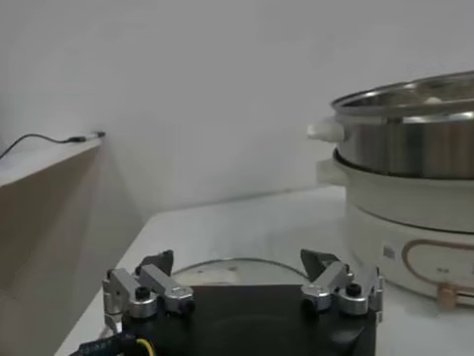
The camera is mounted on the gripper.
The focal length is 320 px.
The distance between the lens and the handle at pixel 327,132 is 15.9 inches.
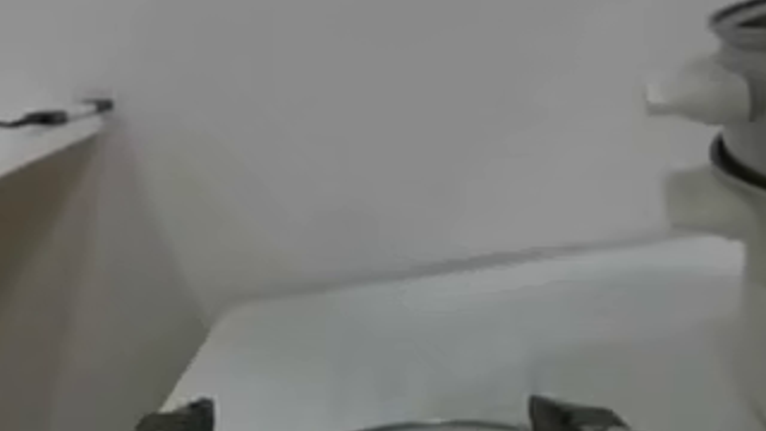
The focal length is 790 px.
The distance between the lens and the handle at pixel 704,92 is 14.8 inches.
